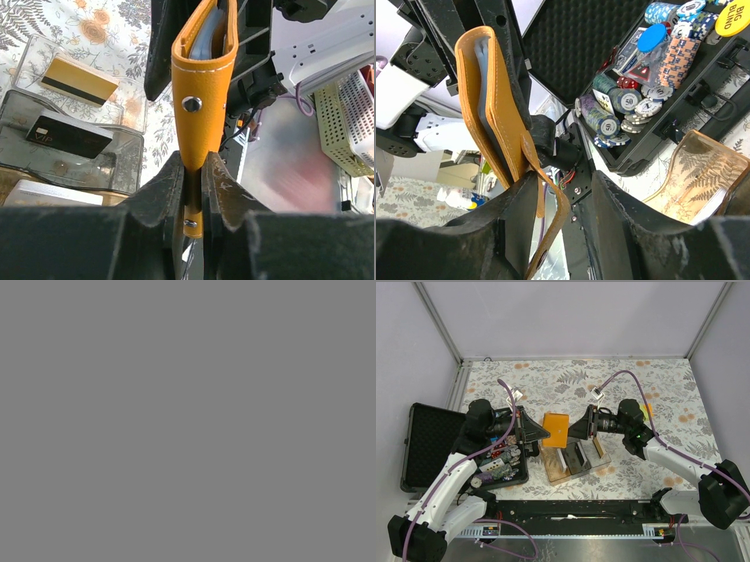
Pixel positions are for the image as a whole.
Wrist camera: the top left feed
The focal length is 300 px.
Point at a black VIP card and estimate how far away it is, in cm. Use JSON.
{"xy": [69, 133], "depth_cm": 34.8}
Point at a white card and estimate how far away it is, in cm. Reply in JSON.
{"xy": [45, 194], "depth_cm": 29.1}
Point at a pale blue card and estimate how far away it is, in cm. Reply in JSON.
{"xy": [209, 35], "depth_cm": 11.2}
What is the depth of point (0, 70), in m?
0.364
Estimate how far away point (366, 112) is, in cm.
77.8
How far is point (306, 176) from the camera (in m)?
0.753
